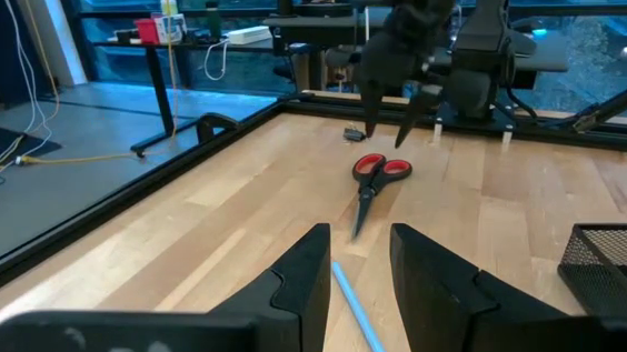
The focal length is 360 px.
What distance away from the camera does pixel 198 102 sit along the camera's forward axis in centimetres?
366.6

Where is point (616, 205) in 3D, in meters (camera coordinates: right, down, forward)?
(0.340, 0.034, 0.394)

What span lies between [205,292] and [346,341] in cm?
12.4

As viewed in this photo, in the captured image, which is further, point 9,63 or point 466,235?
point 9,63

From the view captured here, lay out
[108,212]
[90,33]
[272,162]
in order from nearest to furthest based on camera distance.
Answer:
[108,212] < [272,162] < [90,33]

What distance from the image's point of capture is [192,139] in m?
2.916

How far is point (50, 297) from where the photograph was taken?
0.297m

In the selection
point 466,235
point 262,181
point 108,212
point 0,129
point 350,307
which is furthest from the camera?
point 0,129

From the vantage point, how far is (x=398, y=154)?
533 mm

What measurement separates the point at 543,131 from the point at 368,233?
37.9cm

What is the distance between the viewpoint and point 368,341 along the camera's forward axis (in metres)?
0.250

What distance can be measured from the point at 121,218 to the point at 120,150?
270.4 centimetres

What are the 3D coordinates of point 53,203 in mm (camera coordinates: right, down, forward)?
(-1502, 161, 2083)

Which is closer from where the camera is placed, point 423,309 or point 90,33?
point 423,309

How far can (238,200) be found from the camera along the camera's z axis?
1.412ft

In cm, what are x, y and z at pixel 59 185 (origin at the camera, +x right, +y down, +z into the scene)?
(-160.7, 6.4, 228.0)

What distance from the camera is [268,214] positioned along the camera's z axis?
401 mm

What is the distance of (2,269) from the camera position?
12.29 inches

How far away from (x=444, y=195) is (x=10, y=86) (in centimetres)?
464.3

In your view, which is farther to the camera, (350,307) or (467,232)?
(467,232)

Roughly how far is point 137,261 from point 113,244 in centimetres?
4.3

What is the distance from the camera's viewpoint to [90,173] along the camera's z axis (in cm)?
243.7

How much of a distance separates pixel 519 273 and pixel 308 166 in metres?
0.294
